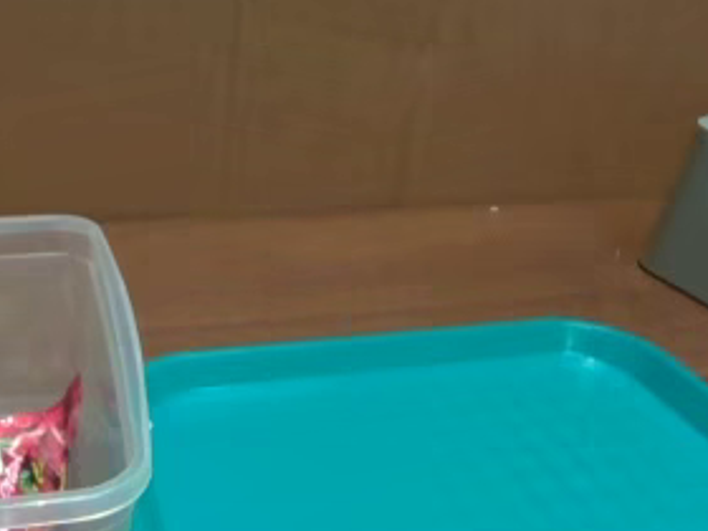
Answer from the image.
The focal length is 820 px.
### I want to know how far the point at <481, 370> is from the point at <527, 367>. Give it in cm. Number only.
2.7

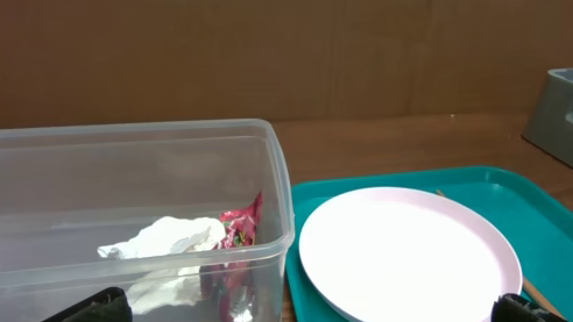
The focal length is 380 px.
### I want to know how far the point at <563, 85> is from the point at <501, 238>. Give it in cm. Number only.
30.8

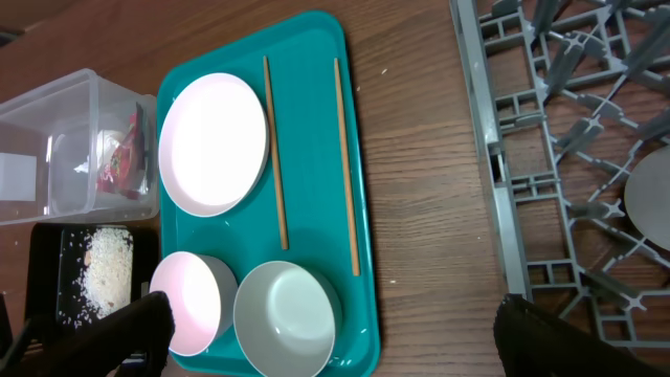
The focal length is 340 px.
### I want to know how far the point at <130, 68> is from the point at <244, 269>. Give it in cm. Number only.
40.0

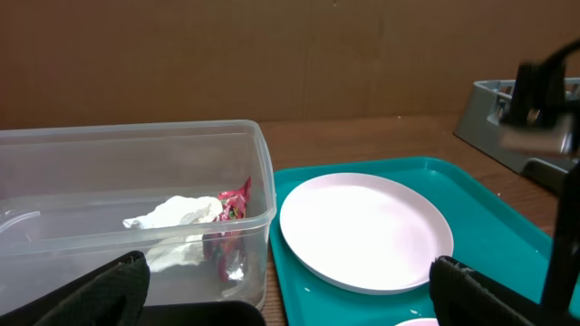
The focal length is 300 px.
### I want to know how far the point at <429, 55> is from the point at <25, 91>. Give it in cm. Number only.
77.6

